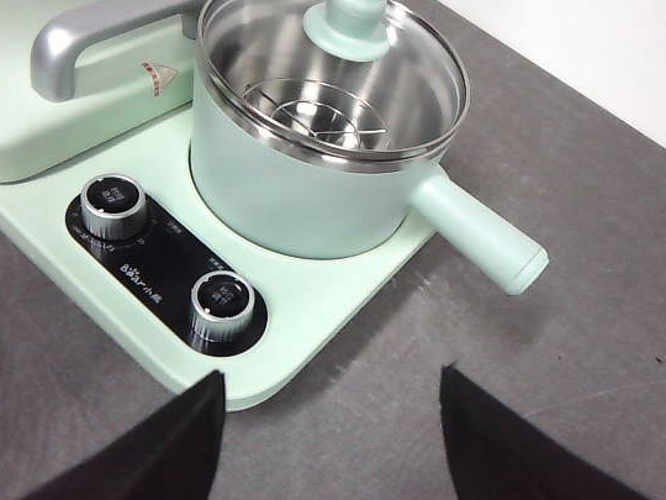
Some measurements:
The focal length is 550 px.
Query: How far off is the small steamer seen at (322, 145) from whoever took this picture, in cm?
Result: 27.0 centimetres
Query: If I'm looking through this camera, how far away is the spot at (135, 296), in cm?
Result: 29.3 centimetres
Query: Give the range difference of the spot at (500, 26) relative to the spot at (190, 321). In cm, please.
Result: 38.2 centimetres
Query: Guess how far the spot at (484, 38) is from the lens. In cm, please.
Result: 66.7 centimetres
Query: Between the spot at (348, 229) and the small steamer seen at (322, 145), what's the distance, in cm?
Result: 6.6 centimetres
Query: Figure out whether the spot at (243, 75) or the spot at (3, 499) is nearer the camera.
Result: the spot at (3, 499)
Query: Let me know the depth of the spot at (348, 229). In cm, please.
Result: 32.2 centimetres
